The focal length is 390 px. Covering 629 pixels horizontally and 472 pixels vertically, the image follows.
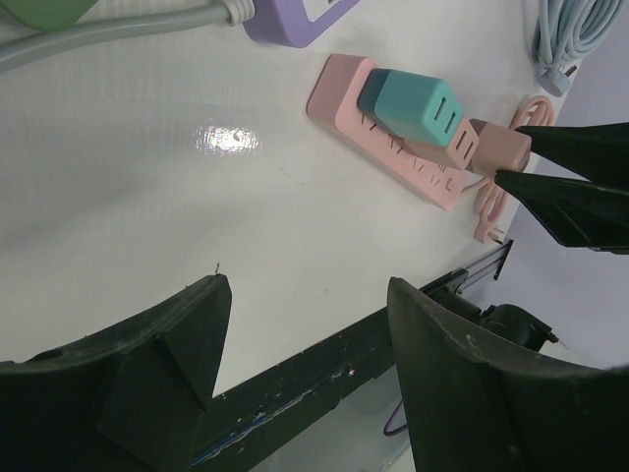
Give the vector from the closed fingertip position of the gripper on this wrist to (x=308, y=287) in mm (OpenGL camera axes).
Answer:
(-4, -24, -171)

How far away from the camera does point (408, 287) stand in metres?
0.126

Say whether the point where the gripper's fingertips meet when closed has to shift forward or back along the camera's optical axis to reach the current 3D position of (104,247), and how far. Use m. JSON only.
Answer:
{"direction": "forward", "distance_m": 0.033}

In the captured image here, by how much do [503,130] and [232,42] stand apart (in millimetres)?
189

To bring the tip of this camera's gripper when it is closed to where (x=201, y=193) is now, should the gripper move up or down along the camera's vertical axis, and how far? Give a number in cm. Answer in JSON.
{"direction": "up", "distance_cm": 4.1}

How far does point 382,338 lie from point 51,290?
39.2 centimetres

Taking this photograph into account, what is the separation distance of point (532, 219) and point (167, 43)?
0.740 metres

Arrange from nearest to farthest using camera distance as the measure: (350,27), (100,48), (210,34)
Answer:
(100,48)
(210,34)
(350,27)

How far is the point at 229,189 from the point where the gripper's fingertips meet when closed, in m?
0.096

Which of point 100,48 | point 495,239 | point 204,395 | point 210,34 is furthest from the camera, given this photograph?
point 495,239

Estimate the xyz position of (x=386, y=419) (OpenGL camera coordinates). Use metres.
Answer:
(0.120, -0.316, -0.674)

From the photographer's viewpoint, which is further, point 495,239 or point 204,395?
point 495,239

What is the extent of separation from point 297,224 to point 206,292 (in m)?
0.160

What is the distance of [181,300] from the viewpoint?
11.1cm

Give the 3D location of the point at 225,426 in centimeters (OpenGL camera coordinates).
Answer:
(-7.9, -15.8, -32.4)

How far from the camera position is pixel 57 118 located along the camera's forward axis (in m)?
0.147

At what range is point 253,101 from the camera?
0.674 ft

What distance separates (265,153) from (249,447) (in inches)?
11.27

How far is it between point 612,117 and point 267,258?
0.640 meters

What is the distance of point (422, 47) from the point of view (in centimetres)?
28.9

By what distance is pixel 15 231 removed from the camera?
154 mm

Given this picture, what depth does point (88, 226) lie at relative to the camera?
17.4 cm

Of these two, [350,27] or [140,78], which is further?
[350,27]

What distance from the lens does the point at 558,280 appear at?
719mm

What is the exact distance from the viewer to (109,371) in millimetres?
66

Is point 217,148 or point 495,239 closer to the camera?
point 217,148

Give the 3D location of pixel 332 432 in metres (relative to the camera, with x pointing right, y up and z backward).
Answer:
(0.019, -0.258, -0.513)
